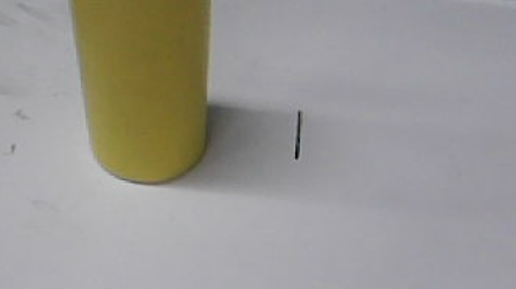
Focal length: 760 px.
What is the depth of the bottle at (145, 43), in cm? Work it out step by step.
Actual size ≈ 5.9 cm
Edge pixels: (76, 43), (209, 43)
Apparent size = 209 - 76 = 133 px
Distance from the camera = focal length * actual size / apparent size = 760 * 5.9 / 133 = 33.7 cm
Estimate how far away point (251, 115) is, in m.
0.45
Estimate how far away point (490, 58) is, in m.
0.51
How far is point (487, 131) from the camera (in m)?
0.47
